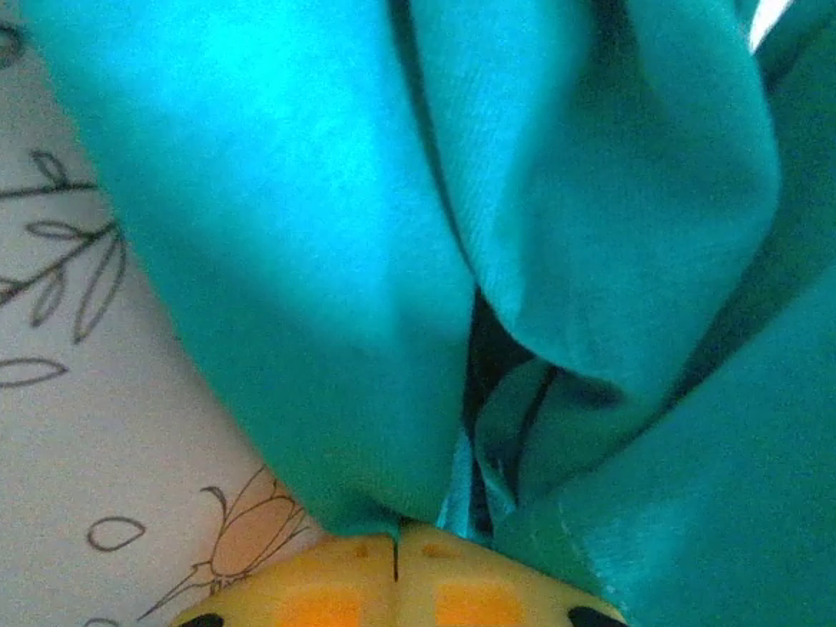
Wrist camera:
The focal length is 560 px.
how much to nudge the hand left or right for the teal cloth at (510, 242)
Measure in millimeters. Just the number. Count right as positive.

12

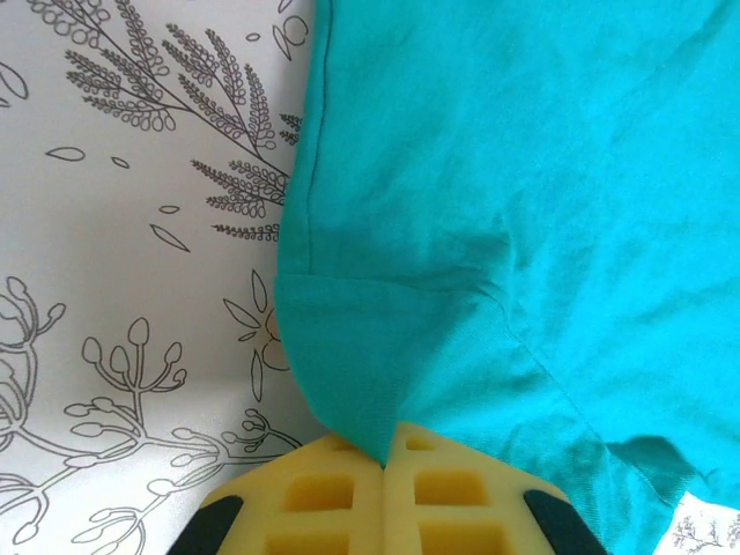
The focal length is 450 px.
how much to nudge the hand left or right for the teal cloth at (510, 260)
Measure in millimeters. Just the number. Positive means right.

38

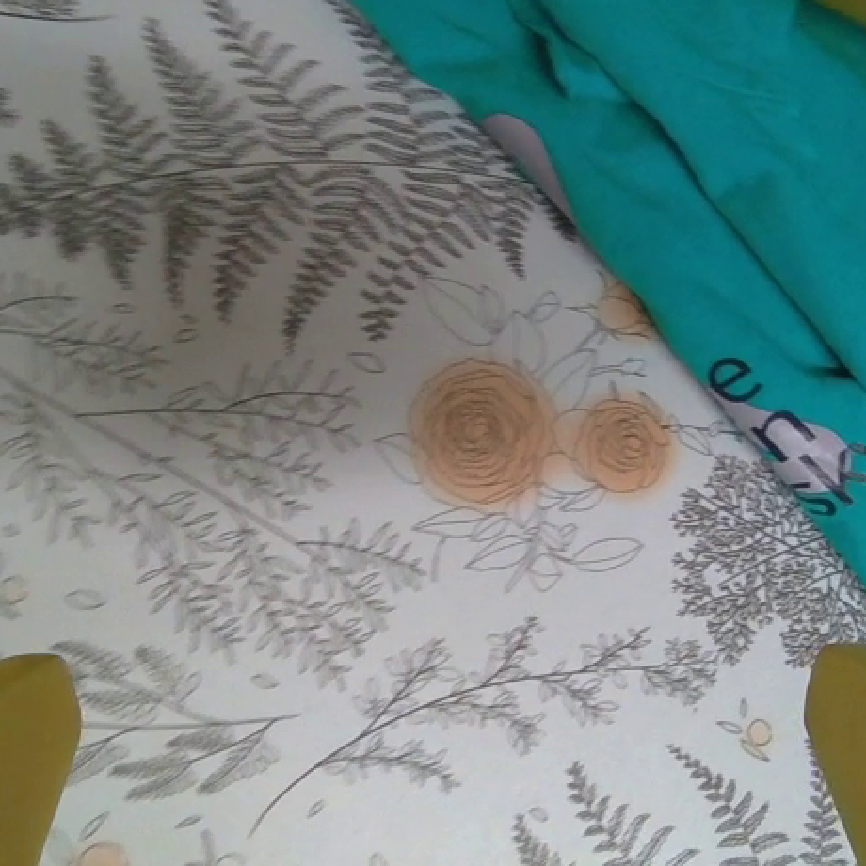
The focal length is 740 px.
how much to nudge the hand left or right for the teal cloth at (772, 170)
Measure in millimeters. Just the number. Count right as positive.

97

